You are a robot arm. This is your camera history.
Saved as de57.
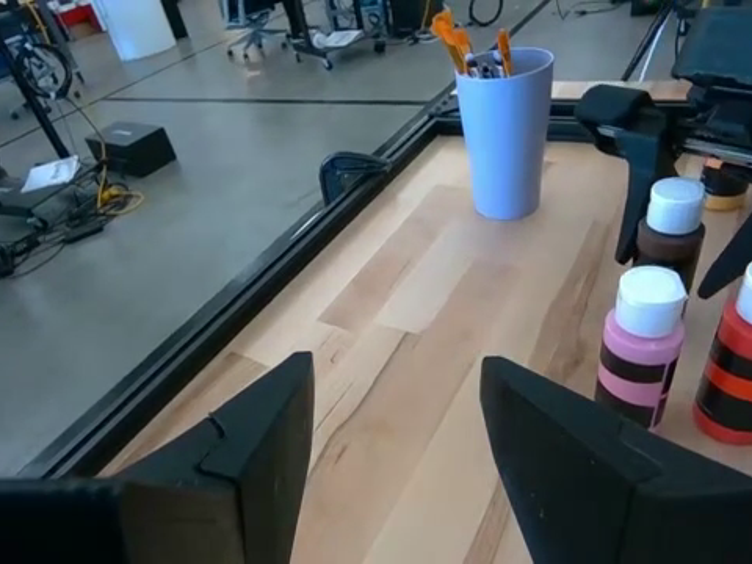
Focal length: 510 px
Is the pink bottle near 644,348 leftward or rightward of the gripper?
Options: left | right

right

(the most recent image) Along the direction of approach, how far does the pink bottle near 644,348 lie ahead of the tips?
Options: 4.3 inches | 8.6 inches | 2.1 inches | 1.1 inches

4.3 inches

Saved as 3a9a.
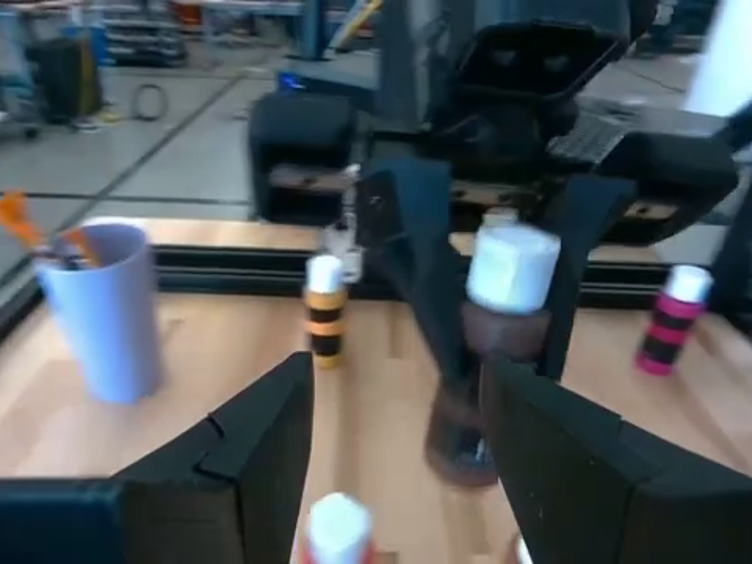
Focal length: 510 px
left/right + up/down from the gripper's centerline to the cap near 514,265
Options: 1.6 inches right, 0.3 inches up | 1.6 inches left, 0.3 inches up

1.6 inches right, 0.3 inches up

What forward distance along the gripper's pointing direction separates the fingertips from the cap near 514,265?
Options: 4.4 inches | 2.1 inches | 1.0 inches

2.1 inches

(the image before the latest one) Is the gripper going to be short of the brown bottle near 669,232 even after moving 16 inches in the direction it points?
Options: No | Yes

No

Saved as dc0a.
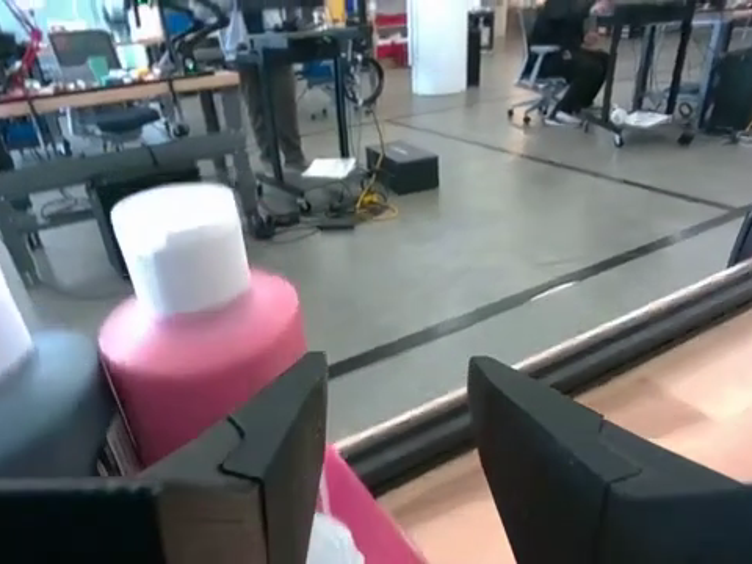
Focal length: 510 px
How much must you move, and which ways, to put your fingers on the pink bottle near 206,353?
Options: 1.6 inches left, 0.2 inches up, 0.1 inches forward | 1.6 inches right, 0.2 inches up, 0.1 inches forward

1.6 inches left, 0.2 inches up, 0.1 inches forward

